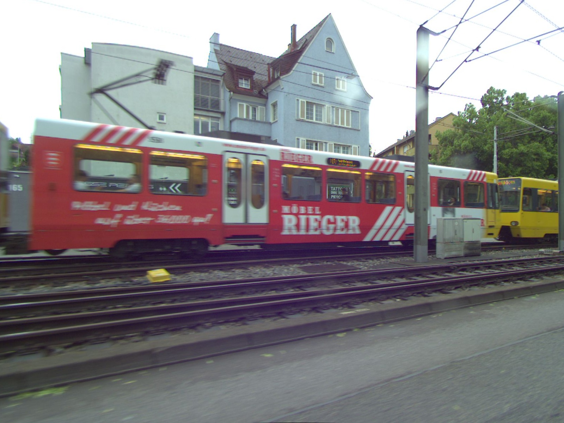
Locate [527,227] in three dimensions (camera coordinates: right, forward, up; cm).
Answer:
(1273, 1743, -79)

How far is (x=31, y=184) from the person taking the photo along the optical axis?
8281 mm

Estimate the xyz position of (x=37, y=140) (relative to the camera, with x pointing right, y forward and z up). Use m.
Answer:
(-5.83, 8.58, 1.63)

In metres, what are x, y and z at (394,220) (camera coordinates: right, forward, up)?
(4.33, 13.13, -0.34)

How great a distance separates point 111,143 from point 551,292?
34.0ft

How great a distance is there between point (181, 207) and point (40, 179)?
3320mm

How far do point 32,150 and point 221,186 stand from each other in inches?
221

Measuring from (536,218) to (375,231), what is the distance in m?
11.1

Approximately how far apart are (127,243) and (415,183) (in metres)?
8.75

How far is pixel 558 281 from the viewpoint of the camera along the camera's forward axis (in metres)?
7.30

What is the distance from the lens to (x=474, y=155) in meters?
43.4

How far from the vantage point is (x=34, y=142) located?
8.44 metres

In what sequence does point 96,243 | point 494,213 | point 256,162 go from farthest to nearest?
point 494,213 > point 256,162 > point 96,243

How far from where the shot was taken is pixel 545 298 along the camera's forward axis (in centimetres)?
606

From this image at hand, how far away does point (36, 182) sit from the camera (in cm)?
860

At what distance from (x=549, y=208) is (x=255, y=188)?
16.6 m

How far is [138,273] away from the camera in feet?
26.6

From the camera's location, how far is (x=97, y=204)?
8.69 meters

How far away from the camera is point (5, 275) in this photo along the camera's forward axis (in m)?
6.79

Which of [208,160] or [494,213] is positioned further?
[494,213]

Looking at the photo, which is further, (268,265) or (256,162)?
(256,162)

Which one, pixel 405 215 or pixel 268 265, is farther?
pixel 405 215

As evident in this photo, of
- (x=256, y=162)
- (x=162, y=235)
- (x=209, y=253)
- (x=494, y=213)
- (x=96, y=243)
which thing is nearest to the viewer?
(x=96, y=243)
